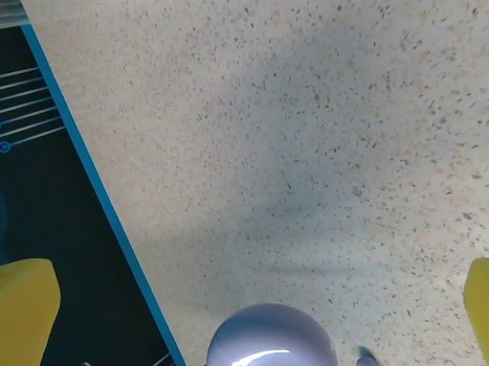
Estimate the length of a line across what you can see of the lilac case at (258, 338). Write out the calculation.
Physical size ≈ 4.4 cm
Opposite edges: (212, 338), (329, 338)
Size in the image = 329 - 212 = 117 px
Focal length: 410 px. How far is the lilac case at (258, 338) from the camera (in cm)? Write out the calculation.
Distance from the camera = focal length · physical size / size in the image = 410 · 4.4 / 117 = 15.4 cm
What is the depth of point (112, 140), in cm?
55.4
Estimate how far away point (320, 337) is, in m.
0.148
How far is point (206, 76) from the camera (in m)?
0.364
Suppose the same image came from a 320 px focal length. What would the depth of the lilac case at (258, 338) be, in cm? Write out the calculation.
Distance from the camera = focal length · physical size / size in the image = 320 · 4.4 / 117 = 12.0 cm
